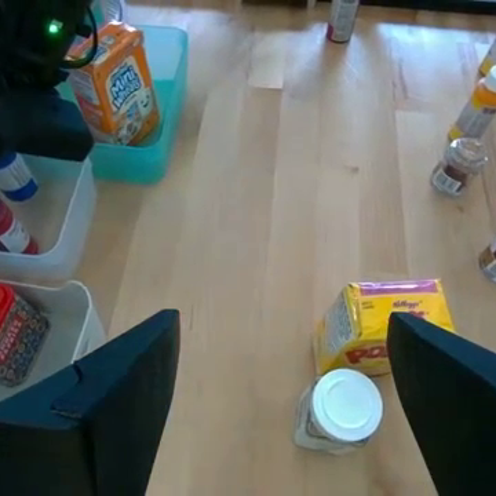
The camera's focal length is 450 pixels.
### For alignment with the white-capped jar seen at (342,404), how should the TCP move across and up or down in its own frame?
5.4 cm to the right, 13.2 cm down.

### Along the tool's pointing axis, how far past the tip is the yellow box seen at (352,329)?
16.4 cm.

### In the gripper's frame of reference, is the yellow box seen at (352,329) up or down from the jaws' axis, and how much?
9.4 cm down.

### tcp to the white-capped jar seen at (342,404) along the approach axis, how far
13.7 cm.

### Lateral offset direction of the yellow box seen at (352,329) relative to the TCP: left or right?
Right.

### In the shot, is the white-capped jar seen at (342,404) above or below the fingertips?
Below.

